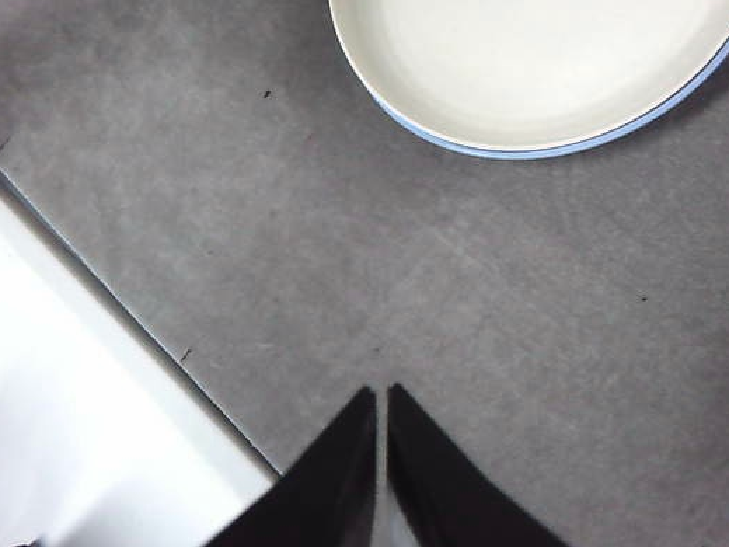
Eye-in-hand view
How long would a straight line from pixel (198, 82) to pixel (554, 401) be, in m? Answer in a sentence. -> From pixel (198, 82) to pixel (554, 401) it is 0.280 meters.
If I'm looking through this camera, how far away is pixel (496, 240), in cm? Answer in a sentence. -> The distance from the camera to pixel (496, 240) is 30.5 centimeters.
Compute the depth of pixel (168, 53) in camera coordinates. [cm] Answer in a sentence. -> The camera sees pixel (168, 53) at a depth of 40.6 centimeters.
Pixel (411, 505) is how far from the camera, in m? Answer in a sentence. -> Measured from the camera, pixel (411, 505) is 0.092 meters away.
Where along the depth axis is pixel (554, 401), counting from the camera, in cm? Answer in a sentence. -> The distance from the camera to pixel (554, 401) is 28.2 centimeters.
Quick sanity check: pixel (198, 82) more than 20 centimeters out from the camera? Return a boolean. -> True
